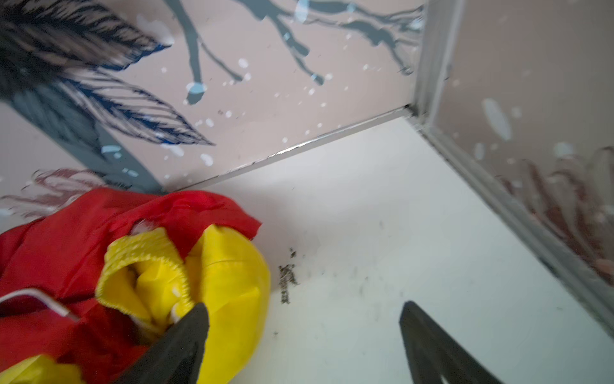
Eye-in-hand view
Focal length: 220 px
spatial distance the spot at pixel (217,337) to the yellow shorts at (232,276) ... 4 centimeters
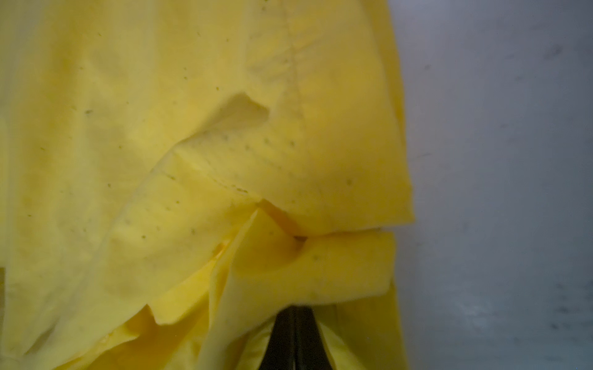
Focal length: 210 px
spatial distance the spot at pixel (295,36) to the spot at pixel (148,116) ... 8 centimeters
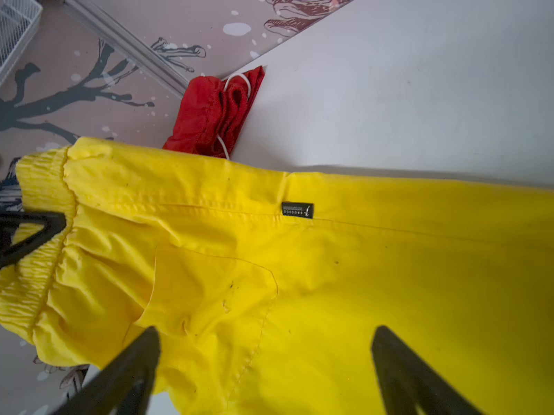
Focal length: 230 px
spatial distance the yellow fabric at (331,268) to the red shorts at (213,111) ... 35 centimeters
